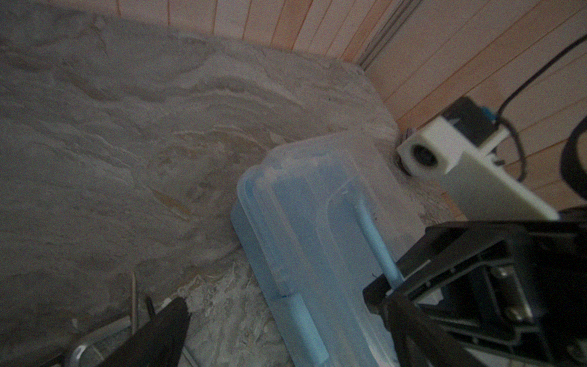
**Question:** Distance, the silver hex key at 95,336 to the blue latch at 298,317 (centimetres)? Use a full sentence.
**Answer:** The direct distance between the silver hex key at 95,336 and the blue latch at 298,317 works out to 16 cm.

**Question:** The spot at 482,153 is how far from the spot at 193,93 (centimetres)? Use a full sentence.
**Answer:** The direct distance between the spot at 193,93 and the spot at 482,153 works out to 33 cm.

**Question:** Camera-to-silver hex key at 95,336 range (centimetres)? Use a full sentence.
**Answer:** The silver hex key at 95,336 is at a depth of 16 cm.

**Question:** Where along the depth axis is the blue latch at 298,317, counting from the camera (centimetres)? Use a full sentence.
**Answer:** The estimated depth of the blue latch at 298,317 from the camera is 15 cm.

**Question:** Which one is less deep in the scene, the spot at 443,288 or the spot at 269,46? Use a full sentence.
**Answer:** Of the spot at 269,46 and the spot at 443,288, the one nearer the lens is the spot at 443,288.

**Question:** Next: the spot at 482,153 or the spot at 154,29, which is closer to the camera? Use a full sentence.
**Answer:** Between the spot at 482,153 and the spot at 154,29, the one that comes first in depth is the spot at 482,153.

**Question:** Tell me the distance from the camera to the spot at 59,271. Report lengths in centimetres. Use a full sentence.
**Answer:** The estimated depth of the spot at 59,271 from the camera is 17 cm.

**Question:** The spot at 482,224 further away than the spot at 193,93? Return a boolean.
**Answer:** False

